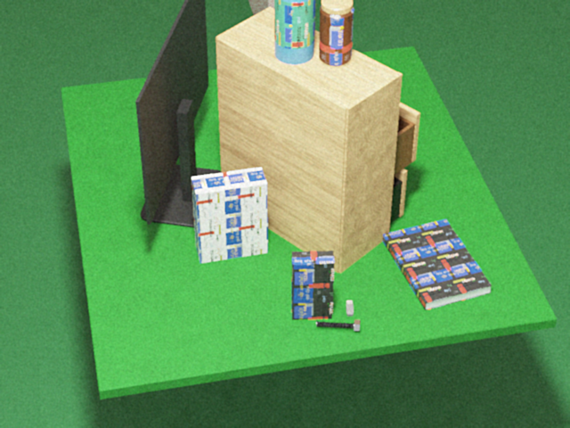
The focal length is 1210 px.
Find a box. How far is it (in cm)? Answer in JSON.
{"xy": [312, 284], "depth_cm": 261.7}
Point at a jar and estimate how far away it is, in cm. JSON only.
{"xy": [336, 31], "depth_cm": 254.3}
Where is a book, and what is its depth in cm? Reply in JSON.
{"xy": [436, 264], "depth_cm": 279.1}
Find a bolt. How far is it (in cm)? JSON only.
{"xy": [341, 325], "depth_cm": 265.5}
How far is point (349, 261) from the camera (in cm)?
280.7
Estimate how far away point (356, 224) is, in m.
2.747
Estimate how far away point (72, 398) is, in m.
3.327
